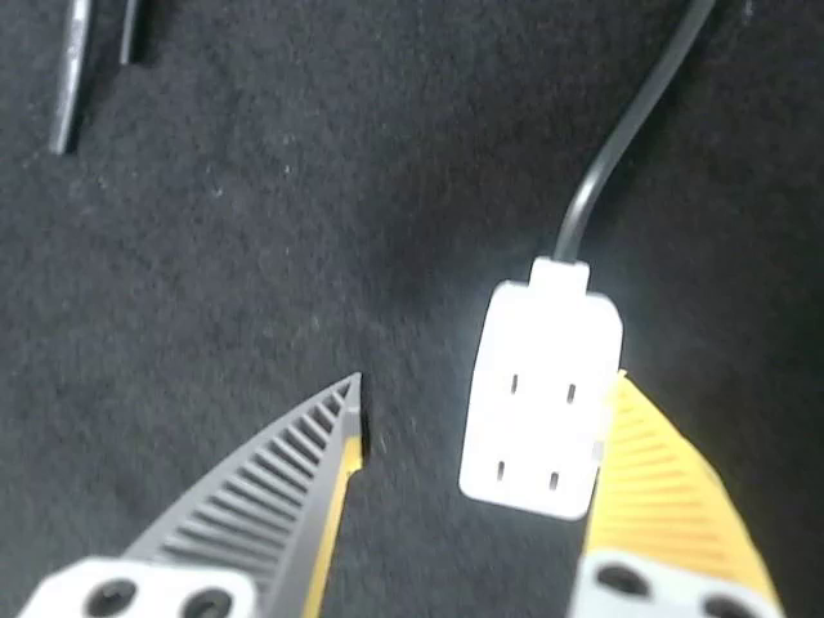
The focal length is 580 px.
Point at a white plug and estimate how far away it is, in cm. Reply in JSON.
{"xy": [547, 361], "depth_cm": 11.8}
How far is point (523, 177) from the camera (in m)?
0.132
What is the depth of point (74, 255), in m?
0.142
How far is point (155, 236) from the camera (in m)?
0.140
